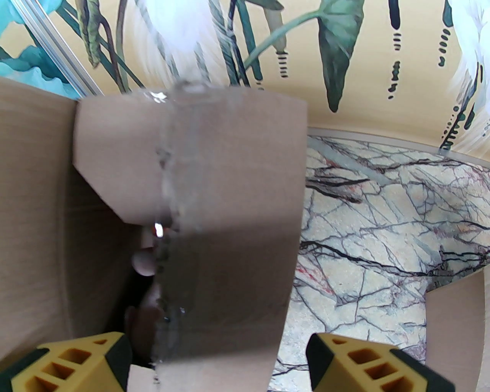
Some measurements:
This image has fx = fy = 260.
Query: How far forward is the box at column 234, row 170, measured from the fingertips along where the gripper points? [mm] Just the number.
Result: 40
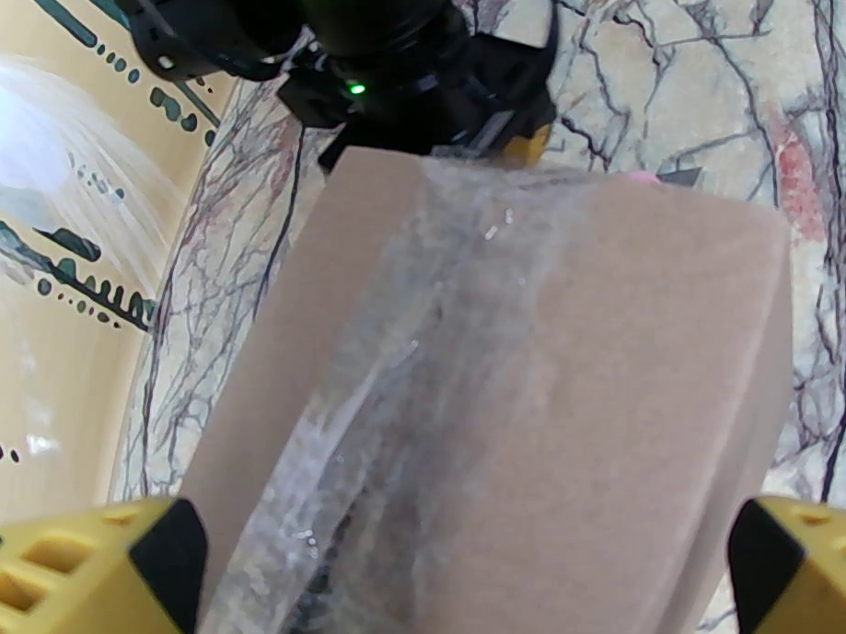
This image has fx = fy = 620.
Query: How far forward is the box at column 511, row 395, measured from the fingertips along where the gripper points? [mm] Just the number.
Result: 31
